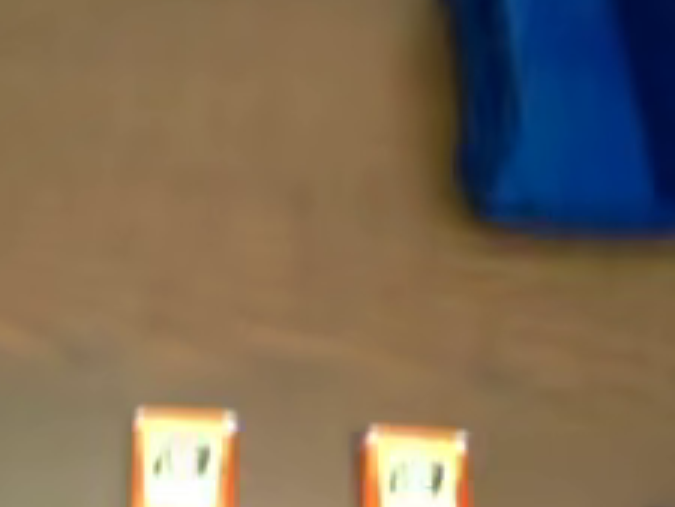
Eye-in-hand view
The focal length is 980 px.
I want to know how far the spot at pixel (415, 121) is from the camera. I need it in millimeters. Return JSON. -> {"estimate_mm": 453}
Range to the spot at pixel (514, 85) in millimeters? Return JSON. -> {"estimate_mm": 379}
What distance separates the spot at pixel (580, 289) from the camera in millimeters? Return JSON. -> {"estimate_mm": 432}
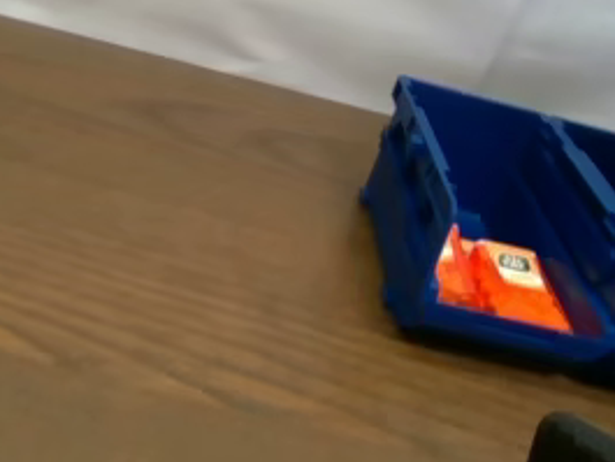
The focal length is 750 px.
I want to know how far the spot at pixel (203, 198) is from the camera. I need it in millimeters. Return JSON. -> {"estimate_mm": 450}
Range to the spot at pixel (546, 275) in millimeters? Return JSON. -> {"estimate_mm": 441}
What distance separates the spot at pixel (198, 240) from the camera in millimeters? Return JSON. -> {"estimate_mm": 415}
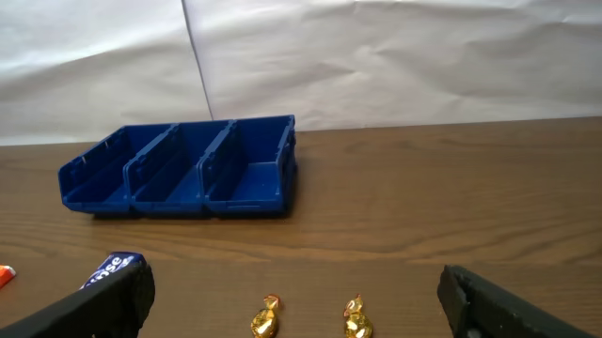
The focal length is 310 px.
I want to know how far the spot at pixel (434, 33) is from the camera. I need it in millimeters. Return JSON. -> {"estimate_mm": 491}
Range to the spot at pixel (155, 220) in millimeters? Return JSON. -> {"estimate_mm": 416}
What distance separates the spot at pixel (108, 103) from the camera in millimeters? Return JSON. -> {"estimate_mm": 628}
